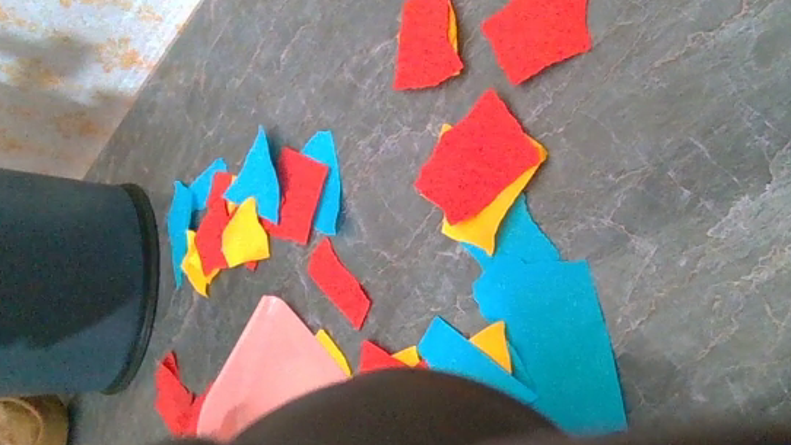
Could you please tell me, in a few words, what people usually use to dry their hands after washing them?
A towel
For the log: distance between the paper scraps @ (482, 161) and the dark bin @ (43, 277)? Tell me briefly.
They're about 421 mm apart.
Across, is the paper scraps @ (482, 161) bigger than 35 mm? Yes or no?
Yes
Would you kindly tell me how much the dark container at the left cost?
I'm sorry, but the photo can't tell me what the container cost.
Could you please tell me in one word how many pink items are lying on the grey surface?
One
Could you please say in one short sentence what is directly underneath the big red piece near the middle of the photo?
A yellow piece is directly underneath the big red piece.
